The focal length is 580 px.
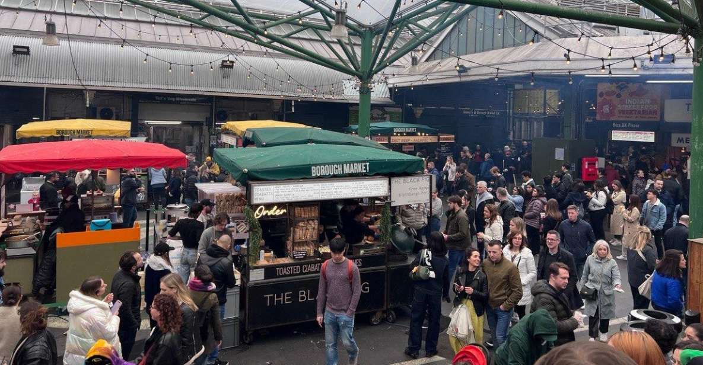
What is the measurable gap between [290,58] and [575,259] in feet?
66.5

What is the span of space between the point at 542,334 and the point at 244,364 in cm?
422

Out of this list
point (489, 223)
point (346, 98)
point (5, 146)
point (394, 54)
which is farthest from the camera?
point (346, 98)

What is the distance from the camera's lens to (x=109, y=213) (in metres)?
13.4

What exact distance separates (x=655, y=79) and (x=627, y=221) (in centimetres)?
1241

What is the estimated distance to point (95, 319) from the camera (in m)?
5.71

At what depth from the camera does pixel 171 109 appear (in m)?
25.0

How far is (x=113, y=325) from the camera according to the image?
5832 mm

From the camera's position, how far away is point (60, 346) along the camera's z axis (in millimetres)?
8078

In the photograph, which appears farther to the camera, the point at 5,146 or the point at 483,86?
the point at 483,86

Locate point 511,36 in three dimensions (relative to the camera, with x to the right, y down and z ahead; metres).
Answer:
(6.08, -5.55, 21.92)

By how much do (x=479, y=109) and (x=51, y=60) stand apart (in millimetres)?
20795

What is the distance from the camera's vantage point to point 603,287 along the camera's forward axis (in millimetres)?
7914

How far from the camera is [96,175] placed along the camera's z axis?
1436 centimetres

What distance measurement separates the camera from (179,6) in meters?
28.1

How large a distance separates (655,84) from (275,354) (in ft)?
73.3

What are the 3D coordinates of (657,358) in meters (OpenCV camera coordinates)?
(1.85, 1.07, 3.49)

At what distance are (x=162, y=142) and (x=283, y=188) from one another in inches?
732

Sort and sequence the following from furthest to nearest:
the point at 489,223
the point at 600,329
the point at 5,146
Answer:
the point at 5,146
the point at 489,223
the point at 600,329

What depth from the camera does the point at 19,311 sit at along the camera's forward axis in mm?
5488

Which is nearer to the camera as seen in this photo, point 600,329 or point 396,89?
point 600,329

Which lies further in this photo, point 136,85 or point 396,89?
point 396,89

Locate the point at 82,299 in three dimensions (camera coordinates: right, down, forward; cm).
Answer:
(-269, 117, 579)
